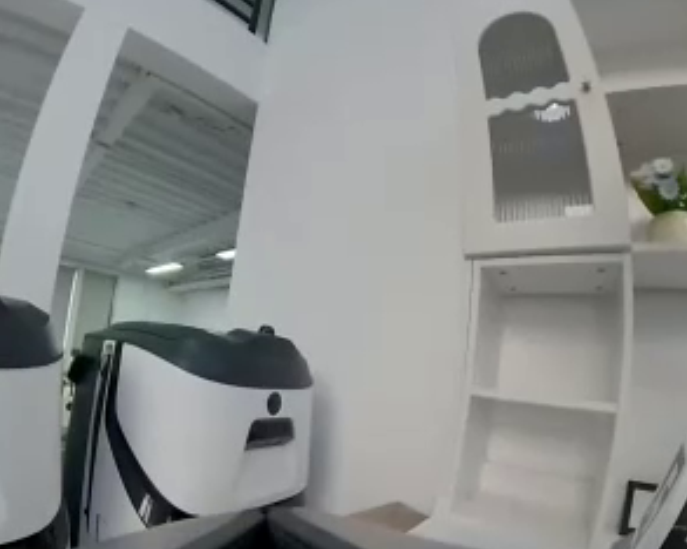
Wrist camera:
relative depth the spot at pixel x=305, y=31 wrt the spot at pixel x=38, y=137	0.9m
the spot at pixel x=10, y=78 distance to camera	1.6m
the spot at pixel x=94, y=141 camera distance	2.2m
